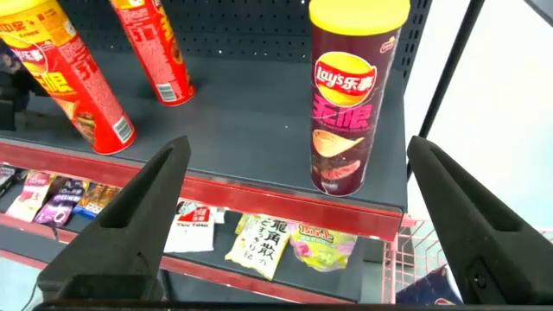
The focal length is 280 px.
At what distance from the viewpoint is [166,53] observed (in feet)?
1.37

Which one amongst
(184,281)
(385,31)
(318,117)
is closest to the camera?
(385,31)

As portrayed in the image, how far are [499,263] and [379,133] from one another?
1.117ft

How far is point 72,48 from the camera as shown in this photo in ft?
1.03

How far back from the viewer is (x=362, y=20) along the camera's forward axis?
0.17 m

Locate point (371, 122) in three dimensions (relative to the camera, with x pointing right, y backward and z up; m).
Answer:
(0.081, -0.245, 0.030)

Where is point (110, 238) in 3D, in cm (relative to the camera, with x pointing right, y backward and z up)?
(-4.2, -7.3, -2.1)

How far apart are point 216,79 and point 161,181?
47.7 cm

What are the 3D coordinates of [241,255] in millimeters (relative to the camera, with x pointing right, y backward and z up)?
(-86, -711, -245)

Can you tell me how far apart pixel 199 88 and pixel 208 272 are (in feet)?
1.55

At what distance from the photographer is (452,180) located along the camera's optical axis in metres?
0.09

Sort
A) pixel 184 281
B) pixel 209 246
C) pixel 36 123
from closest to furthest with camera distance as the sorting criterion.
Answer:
pixel 36 123 → pixel 209 246 → pixel 184 281

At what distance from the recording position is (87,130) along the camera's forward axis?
0.38 metres

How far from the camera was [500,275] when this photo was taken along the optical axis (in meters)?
0.07

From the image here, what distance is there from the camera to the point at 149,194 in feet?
0.29

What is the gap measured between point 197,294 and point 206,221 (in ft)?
1.58

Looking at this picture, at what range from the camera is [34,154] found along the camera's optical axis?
455 mm

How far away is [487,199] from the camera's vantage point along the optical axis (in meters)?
0.09

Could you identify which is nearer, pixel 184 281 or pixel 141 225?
pixel 141 225

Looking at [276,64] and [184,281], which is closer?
[276,64]

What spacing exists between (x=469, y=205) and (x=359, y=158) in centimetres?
19.7

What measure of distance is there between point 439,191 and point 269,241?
0.66 m

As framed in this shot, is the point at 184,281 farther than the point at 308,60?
Yes
